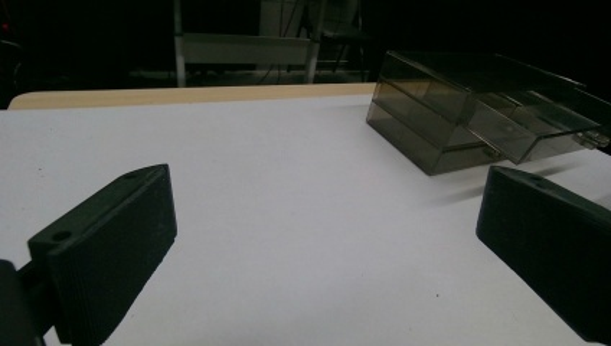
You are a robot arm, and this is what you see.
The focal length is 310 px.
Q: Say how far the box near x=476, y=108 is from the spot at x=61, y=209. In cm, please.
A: ~37.4 centimeters
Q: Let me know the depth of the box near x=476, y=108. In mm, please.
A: ~310 millimeters
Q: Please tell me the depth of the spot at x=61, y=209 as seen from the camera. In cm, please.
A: ~23.3 centimeters
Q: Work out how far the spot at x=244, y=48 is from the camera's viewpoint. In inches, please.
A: ~61.0 inches
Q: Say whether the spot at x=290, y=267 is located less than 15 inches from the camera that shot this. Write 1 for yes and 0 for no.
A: 1
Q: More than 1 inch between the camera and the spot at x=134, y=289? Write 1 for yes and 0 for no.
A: 1
